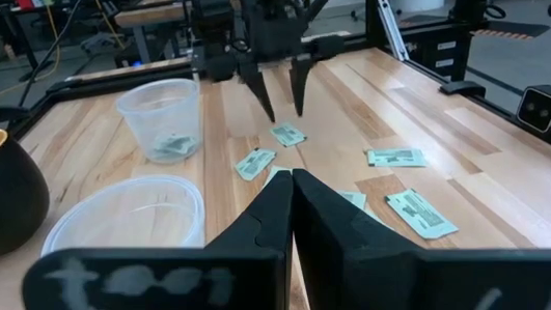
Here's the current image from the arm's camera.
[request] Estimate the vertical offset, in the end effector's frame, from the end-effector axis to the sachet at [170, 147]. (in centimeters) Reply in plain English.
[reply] For the arm to point straight at the sachet at [170, 147], its up/down shift in the gripper frame is 12.1 cm down.
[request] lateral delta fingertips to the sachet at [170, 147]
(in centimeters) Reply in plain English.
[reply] The side offset from the fingertips to the sachet at [170, 147] works out to 13.3 cm to the left.
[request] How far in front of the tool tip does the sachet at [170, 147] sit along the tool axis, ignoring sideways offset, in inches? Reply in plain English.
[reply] Measured along the approach axis, the fingertips are short of the sachet at [170, 147] by 12.1 in.
